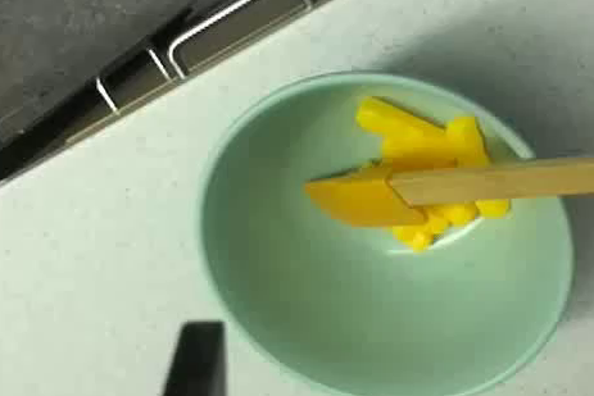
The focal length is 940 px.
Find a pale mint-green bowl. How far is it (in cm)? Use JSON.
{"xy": [400, 327], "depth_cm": 44.8}
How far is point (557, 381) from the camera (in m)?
0.525
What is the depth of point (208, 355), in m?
0.143
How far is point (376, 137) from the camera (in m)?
0.437
